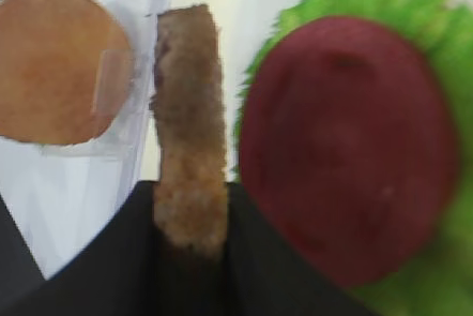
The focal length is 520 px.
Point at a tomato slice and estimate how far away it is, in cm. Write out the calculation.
Pixel: (348, 147)
Opposite edges: (266, 59), (434, 228)
Size in the image = √((434 - 266)² + (228 - 59)²) = 238 px
Physical size ≈ 7.6 cm
Depth = focal length × physical size / size in the image = 520 × 7.6 / 238 = 16.6 cm
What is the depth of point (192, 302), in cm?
9.4
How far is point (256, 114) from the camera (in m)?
0.188
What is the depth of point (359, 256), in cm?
14.9
